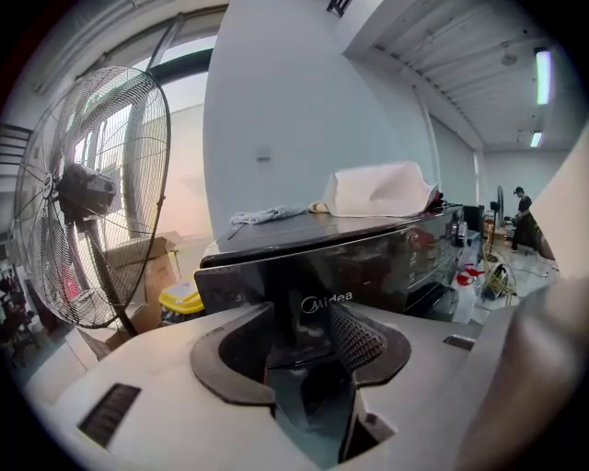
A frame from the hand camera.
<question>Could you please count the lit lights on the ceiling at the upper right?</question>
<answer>Two lights</answer>
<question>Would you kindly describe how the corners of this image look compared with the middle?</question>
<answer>The corners are black, while the middle is brighter and shows the scene.</answer>
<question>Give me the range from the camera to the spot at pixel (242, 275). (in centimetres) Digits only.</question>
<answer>9.6</answer>
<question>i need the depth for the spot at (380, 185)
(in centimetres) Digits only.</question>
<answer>18.9</answer>
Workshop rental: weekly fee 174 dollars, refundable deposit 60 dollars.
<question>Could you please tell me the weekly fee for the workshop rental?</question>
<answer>174 dollars</answer>
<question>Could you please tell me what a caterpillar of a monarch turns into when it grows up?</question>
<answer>A monarch caterpillar turns into a butterfly.</answer>
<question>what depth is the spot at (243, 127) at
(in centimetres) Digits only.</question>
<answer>72.2</answer>
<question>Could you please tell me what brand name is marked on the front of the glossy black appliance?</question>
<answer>Midea</answer>
